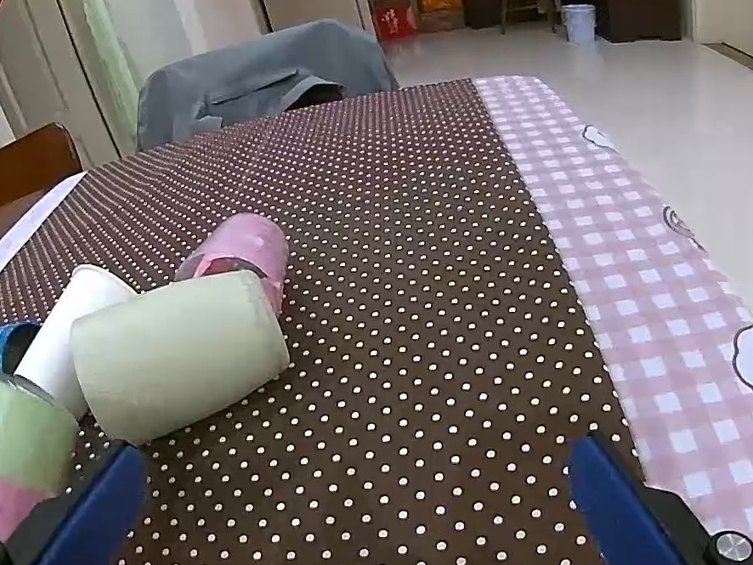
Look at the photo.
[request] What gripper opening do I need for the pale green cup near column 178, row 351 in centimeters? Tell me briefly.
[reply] roughly 7cm
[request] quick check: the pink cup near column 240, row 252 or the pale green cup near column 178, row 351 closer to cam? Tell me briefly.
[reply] I'd say the pale green cup.
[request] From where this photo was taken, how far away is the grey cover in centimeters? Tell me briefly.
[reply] Roughly 90cm.
